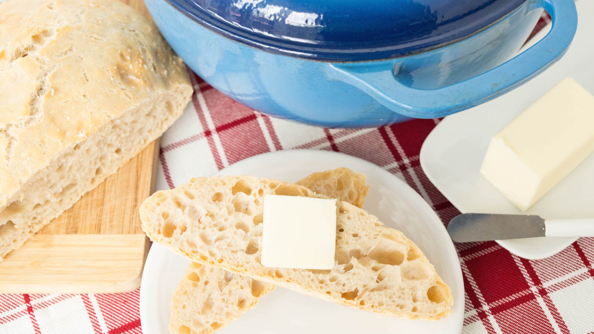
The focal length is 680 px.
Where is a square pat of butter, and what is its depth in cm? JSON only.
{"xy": [299, 232], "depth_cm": 33.9}
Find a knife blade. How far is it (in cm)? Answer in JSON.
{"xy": [495, 226], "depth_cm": 37.5}
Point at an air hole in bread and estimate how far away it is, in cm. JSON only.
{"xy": [387, 254], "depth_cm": 35.8}
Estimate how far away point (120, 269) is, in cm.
38.6
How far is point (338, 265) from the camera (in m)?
0.35
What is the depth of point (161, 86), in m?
0.41
